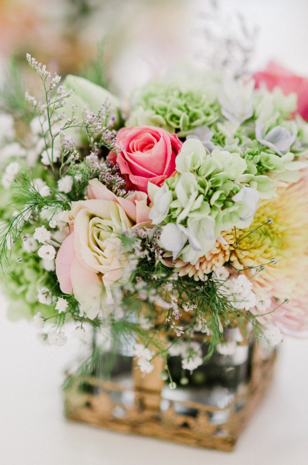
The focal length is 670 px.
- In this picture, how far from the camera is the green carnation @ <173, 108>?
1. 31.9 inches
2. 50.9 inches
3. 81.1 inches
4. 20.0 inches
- 4
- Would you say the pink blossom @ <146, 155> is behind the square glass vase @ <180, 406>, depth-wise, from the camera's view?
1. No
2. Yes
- 1
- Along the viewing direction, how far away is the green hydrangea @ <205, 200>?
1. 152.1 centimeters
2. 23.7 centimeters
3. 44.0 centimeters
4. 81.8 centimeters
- 3
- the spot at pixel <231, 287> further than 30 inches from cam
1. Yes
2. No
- 2
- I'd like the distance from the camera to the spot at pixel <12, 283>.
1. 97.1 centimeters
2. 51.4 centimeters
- 2
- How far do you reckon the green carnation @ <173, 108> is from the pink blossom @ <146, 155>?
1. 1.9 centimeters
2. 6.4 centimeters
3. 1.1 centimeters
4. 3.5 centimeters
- 2
